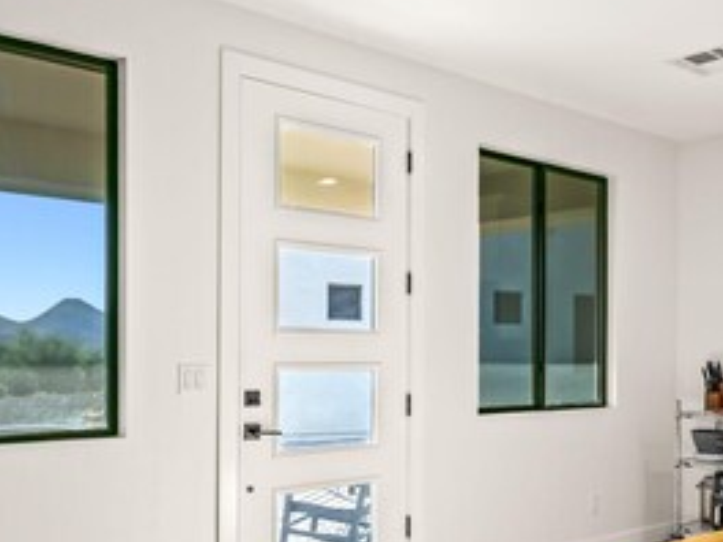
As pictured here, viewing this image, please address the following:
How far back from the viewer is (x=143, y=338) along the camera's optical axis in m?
3.83

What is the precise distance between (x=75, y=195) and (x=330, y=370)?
4.25 feet

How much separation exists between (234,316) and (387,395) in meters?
0.91

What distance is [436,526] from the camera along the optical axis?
15.4 ft

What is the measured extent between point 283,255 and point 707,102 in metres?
2.69

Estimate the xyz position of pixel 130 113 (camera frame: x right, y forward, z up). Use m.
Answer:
(-0.86, 3.88, 0.59)

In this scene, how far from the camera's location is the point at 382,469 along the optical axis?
4.50m

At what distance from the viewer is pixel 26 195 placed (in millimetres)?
3714

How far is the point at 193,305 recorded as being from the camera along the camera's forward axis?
3964 mm

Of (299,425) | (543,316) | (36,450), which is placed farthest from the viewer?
(543,316)

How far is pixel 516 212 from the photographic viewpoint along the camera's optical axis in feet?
17.5

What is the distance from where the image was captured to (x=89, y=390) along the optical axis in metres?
3.75

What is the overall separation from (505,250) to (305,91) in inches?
59.5

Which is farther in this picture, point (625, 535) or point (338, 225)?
point (625, 535)

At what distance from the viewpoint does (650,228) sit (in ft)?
19.5

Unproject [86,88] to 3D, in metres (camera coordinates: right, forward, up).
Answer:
(-1.02, 3.89, 0.68)

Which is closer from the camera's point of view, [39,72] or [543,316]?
[39,72]

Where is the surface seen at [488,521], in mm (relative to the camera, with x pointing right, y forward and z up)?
(689, 4924, -1363)

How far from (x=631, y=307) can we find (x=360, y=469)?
2.30 metres

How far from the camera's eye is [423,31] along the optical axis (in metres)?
4.43

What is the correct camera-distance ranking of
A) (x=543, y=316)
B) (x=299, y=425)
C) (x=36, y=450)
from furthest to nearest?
(x=543, y=316)
(x=299, y=425)
(x=36, y=450)

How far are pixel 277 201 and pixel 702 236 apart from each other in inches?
123
